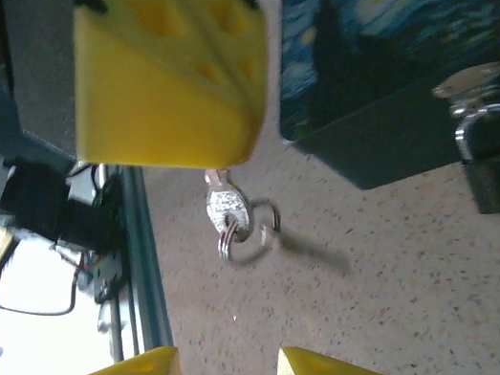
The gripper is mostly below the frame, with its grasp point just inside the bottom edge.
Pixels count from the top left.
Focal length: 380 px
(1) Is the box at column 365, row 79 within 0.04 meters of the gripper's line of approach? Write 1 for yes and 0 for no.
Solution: 0
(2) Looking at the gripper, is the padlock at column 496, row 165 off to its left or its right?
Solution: Right
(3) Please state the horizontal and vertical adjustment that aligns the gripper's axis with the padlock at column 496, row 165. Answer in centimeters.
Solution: 11.7 centimeters right; 2.5 centimeters up
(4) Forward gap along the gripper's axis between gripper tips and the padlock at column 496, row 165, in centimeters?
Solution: 8.9 centimeters
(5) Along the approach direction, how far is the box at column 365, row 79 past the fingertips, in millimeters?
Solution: 114 millimeters
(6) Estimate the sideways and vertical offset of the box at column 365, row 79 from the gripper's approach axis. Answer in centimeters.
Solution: 6.3 centimeters right; 5.7 centimeters up
